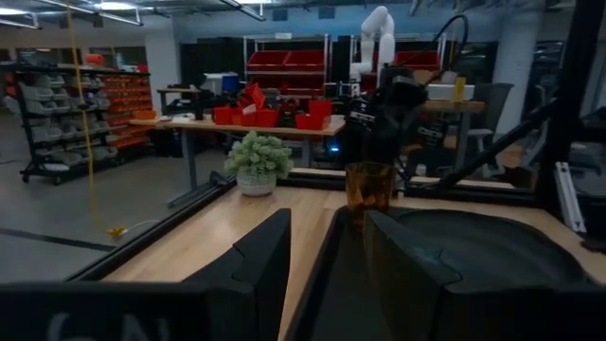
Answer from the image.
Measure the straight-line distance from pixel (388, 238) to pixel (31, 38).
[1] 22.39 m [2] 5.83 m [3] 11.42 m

[2] 5.83 m

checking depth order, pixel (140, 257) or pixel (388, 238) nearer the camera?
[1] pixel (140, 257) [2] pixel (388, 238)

[2] pixel (388, 238)

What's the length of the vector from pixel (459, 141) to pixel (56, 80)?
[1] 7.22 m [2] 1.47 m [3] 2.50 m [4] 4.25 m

[4] 4.25 m

